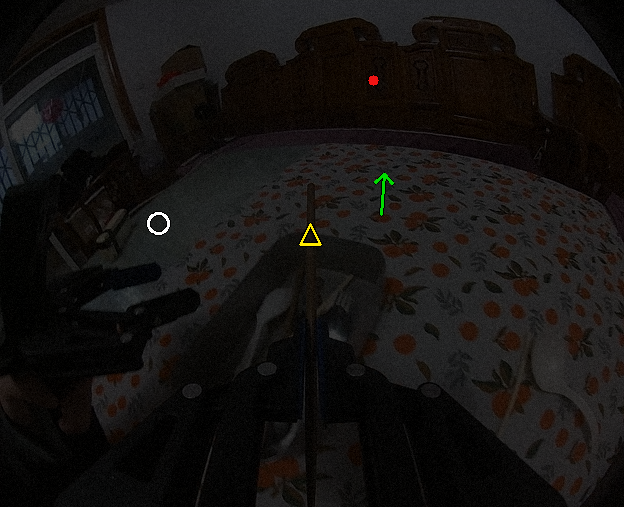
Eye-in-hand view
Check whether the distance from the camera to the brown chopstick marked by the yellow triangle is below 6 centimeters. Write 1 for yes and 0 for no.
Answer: 0
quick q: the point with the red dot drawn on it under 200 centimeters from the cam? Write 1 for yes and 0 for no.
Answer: 1
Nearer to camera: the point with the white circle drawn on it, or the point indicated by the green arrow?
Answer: the point indicated by the green arrow
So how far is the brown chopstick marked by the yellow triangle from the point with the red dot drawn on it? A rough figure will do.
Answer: 126 centimeters
